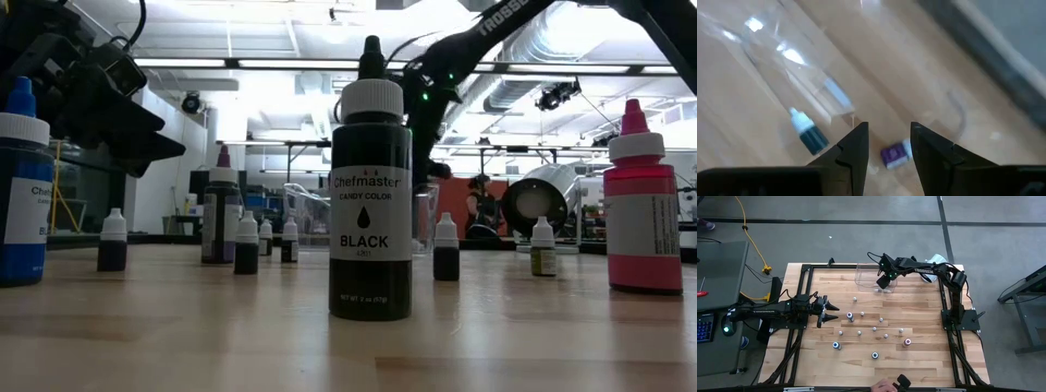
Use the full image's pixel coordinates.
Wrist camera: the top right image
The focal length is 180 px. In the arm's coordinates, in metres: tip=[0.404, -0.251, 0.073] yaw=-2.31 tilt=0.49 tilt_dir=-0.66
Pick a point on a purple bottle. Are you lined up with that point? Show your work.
Purple bottle: pixel (894, 154)
Where the gripper would land: (887, 125)
Gap right in the image: about 0.007 m
Gap up in the image: about -0.026 m
Image right, in the arm's axes = (cos(yaw), sin(yaw)) = (cos(-2.31), sin(-2.31)) = (-0.674, -0.739)
Image up, in the arm's axes = (-sin(yaw), cos(yaw)) = (0.739, -0.674)
Move = gap right * image right + gap up * image up = 0.007 * (-0.674, -0.739) + (-0.026) * (0.739, -0.674) = (-0.024, 0.012) m
New position = tip + move = (0.404, -0.251) + (-0.024, 0.012) = (0.380, -0.239) m
Distance to move = sqrt((-0.024)^2 + 0.012^2) = 0.027 m
Lined up (within 0.02 m)? 0.027 >= 0.02, so no
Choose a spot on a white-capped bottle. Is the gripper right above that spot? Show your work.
White-capped bottle: pixel (806, 133)
Where the gripper would land: (887, 125)
Gap right in the image: about -0.074 m
Gap up in the image: about -0.006 m
Image right, in the arm's axes = (cos(yaw), sin(yaw)) = (cos(-2.31), sin(-2.31)) = (-0.674, -0.739)
Image up, in the arm's axes = (-sin(yaw), cos(yaw)) = (0.739, -0.674)
Move = gap right * image right + gap up * image up = -0.074 * (-0.674, -0.739) + (-0.006) * (0.739, -0.674) = (0.045, 0.059) m
New position = tip + move = (0.404, -0.251) + (0.045, 0.059) = (0.449, -0.192) m
Distance to move = sqrt(0.045^2 + 0.059^2) = 0.074 m
Lined up (within 0.02 m)? 0.074 >= 0.02, so no
